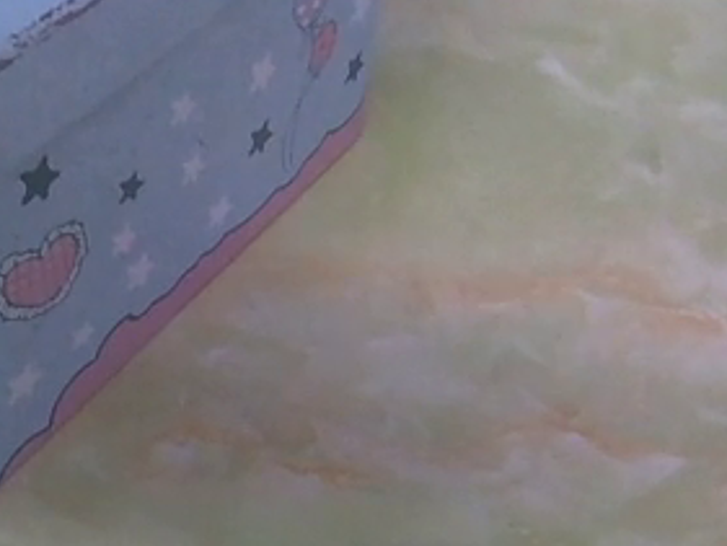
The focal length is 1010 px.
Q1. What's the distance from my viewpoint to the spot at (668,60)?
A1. 241 mm

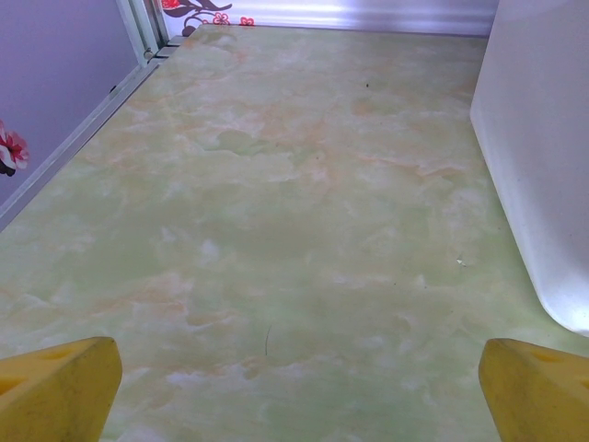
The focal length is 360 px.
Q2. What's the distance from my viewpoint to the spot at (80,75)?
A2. 359 mm

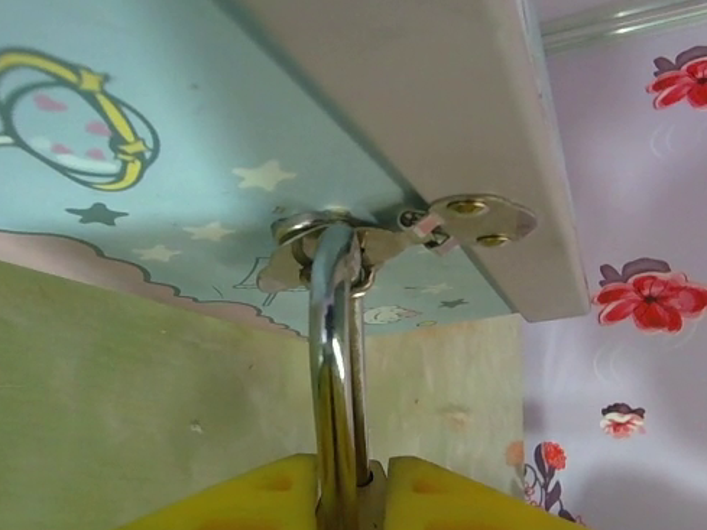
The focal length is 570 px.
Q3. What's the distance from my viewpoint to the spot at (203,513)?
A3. 70 mm

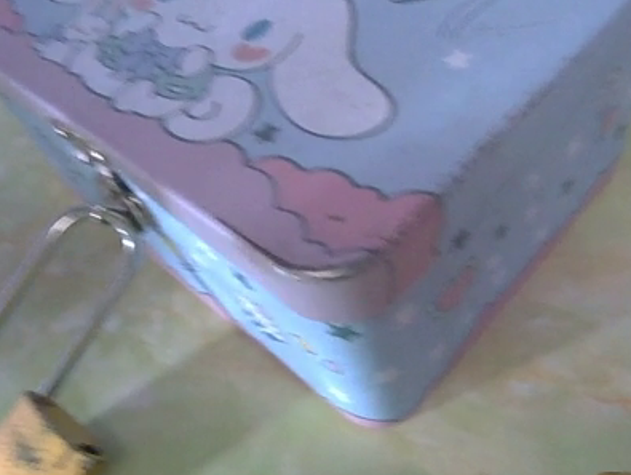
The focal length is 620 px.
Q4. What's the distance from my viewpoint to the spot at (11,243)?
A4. 231 mm

